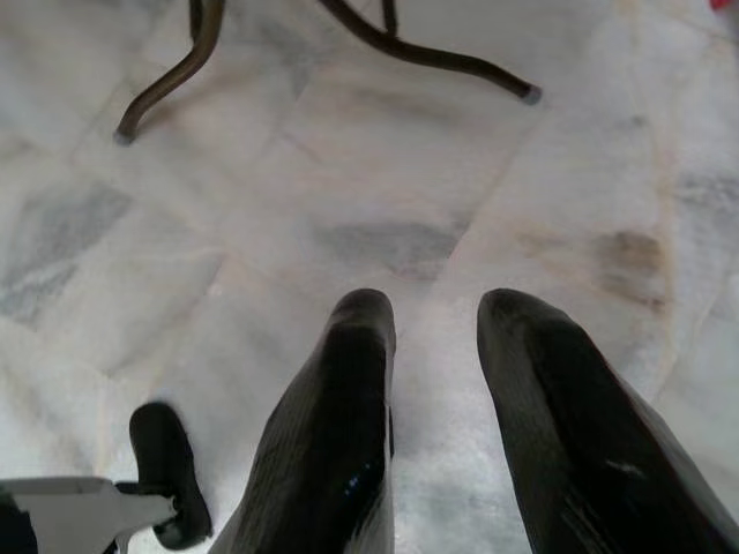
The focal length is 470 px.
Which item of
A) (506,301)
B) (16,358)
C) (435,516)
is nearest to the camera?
(506,301)

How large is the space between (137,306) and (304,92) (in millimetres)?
413

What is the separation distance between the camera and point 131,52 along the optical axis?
82.0cm

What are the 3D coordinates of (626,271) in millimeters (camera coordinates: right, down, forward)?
(360, -6, 654)

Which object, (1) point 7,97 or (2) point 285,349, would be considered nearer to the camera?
(2) point 285,349

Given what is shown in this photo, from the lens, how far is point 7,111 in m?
0.816

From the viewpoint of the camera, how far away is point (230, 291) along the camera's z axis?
2.237 ft

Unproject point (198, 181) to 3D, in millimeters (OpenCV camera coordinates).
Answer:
(-267, -146, 720)

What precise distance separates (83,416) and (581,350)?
2.534 ft

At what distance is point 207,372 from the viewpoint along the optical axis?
0.664 m

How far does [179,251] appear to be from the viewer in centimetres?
70.0

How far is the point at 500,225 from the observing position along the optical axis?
669 mm

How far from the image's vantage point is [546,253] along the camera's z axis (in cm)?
66.2

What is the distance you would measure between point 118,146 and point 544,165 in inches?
26.50

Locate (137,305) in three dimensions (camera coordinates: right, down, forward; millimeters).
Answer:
(-345, 44, 691)

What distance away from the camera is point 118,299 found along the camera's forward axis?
2.284ft

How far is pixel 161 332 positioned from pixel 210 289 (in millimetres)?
96

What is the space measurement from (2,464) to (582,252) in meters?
0.882

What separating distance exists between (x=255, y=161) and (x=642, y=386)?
642 mm

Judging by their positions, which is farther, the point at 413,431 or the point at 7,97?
the point at 7,97

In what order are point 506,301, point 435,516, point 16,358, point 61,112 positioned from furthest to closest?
1. point 61,112
2. point 16,358
3. point 435,516
4. point 506,301

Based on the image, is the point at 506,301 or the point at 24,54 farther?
the point at 24,54

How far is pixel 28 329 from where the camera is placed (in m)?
0.702
